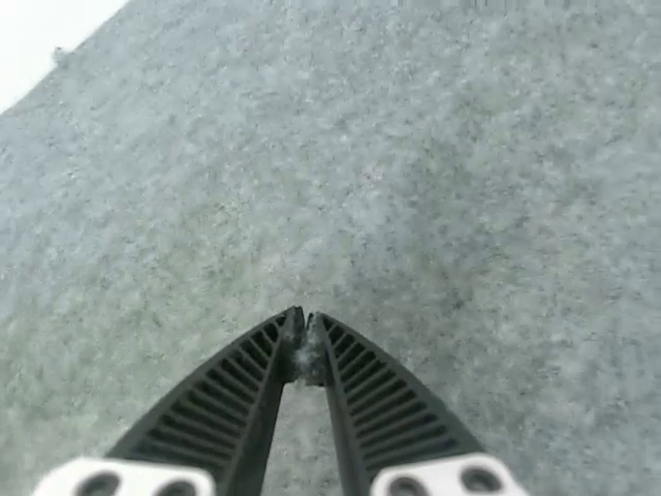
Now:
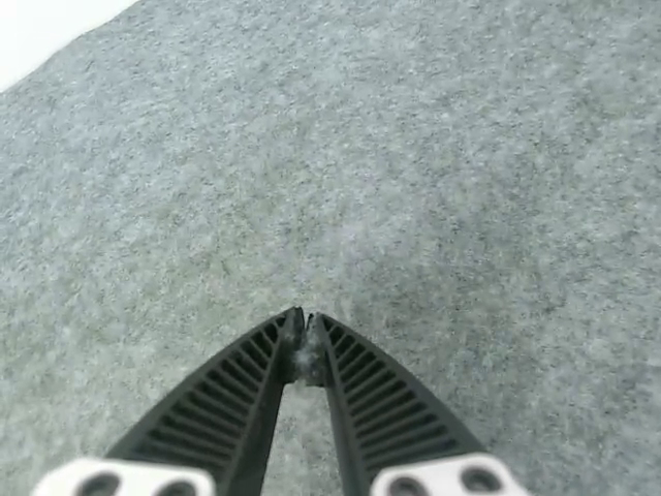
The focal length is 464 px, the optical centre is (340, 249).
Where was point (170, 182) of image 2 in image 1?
[94, 247]
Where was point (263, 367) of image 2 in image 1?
on the gripper
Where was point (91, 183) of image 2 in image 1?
[19, 262]
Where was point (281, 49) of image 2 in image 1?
[186, 99]
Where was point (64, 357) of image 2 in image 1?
[12, 440]
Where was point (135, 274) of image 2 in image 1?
[70, 345]
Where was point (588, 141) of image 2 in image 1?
[473, 138]
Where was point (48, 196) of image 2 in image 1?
out of view
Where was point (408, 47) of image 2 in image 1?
[302, 78]
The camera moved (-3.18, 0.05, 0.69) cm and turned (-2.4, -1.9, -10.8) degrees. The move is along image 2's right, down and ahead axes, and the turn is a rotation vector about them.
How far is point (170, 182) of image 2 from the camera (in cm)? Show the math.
Match in image 1: (94, 247)
Lens distortion: small
Without the rotation = (94, 247) rotated by (2.4, 1.9, 10.8) degrees = (119, 184)
Parallax in x = 119 - 170 = -51 px
Pixels from centre = 119 - 340 = -221 px
Depth = (focal length * move right - pixels from centre * move ahead) / parallax = (464 * (-3.18) - (-221) * 0.69) / (-51) = (-1475.52 - (-152.49)) / (-51) = -1323.03 / (-51) = 25.9 cm
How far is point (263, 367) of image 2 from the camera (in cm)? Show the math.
Match in image 1: it moves with the camera, so can't triangulate
Depth ~ 11.6 cm
